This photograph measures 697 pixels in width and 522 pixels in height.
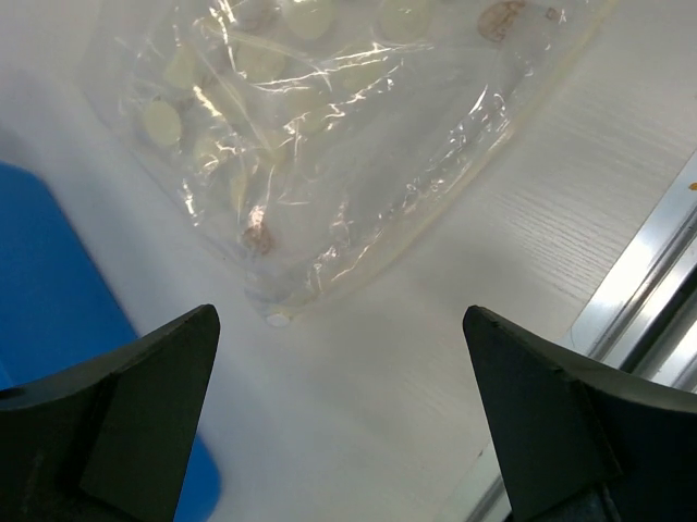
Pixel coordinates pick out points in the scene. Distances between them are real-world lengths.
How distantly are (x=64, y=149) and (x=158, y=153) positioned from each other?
0.107 m

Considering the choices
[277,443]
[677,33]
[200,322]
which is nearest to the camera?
[200,322]

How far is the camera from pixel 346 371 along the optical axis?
276 millimetres

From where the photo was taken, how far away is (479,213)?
0.808 feet

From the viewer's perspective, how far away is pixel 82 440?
73 millimetres

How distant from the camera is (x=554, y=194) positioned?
0.763ft

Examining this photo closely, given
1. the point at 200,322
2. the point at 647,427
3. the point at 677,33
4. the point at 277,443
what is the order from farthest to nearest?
the point at 277,443, the point at 677,33, the point at 200,322, the point at 647,427

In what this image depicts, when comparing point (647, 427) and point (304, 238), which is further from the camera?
point (304, 238)

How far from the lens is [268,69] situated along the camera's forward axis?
293 millimetres

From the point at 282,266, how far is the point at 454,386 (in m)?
0.136

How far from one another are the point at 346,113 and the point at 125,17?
216mm

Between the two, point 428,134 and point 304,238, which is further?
point 304,238

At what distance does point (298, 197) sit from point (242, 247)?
0.056 meters

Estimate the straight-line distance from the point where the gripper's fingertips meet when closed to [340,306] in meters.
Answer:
0.128

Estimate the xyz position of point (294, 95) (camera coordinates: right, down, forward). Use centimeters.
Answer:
(-3.8, -11.5, 28.7)

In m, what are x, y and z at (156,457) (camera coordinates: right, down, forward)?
(-0.047, 0.046, 0.101)

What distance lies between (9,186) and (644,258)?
0.435m

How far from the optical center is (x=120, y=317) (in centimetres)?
33.3

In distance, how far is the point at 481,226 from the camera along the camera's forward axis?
246mm

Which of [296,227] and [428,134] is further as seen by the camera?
[296,227]

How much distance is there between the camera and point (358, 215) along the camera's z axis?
0.892 feet

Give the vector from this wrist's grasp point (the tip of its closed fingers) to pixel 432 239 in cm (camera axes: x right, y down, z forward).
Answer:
(5.2, -3.4, 10.7)

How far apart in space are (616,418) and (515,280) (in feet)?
0.588

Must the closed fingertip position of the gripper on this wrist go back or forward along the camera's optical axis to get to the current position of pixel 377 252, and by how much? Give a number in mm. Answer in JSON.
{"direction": "forward", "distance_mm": 119}

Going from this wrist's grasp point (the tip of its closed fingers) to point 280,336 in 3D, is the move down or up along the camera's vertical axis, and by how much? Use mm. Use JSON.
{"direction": "down", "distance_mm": 30}

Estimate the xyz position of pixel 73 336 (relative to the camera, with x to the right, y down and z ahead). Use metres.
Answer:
(-0.183, 0.047, 0.278)

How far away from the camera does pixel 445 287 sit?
25.4 cm
